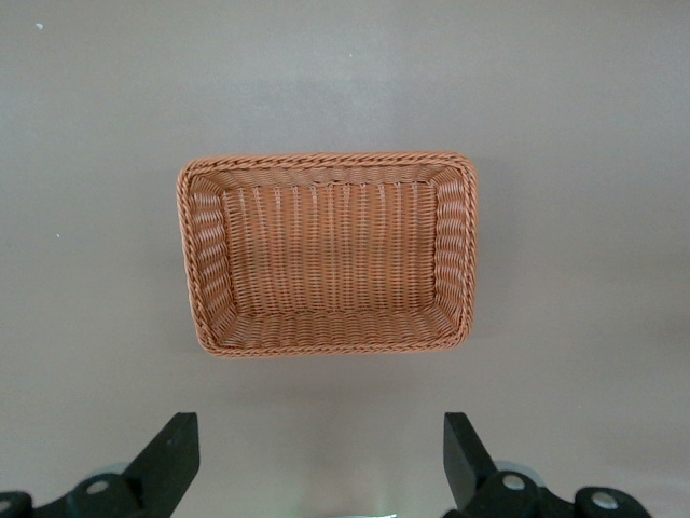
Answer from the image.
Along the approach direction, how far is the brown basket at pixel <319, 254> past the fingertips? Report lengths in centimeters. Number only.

39.0

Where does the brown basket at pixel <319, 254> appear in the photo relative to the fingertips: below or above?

above

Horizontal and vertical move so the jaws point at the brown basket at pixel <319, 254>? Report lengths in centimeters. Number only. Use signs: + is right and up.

-2.8, 4.1

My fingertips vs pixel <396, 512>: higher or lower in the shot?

higher

